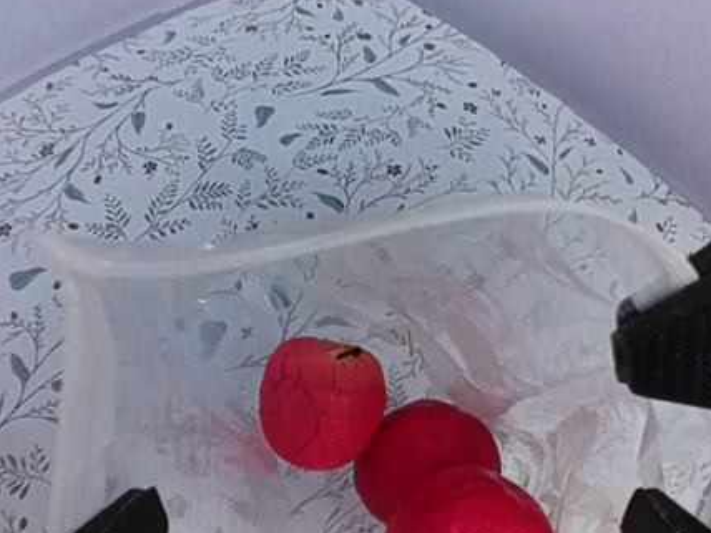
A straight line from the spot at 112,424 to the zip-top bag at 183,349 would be 7.3 cm long.
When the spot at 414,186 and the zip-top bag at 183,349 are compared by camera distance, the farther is the spot at 414,186.
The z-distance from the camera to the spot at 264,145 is 49.2 cm.
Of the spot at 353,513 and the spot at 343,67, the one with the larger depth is the spot at 343,67.
